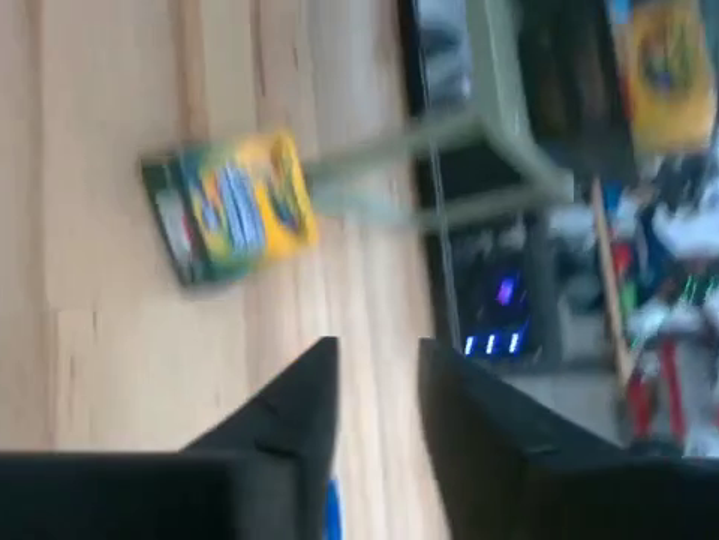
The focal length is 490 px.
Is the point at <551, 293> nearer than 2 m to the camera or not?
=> No.
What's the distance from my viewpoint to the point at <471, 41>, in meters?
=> It's about 0.28 m away.
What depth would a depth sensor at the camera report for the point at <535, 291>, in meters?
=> About 2.62 m.
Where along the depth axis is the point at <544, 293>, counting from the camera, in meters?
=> Estimated at 2.61 m.
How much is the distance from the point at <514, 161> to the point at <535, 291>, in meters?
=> It's about 2.48 m.
